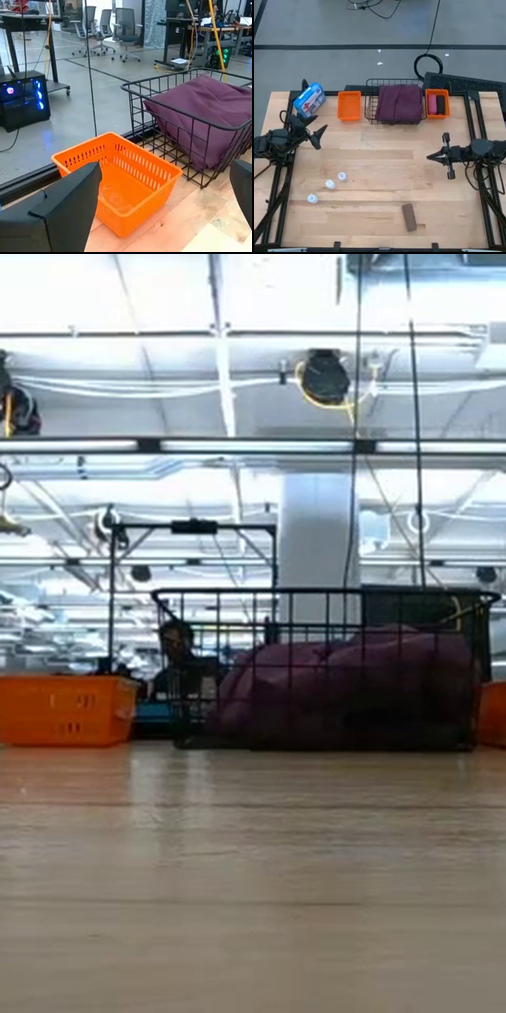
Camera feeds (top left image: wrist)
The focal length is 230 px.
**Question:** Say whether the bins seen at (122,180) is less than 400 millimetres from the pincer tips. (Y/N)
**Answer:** Y.

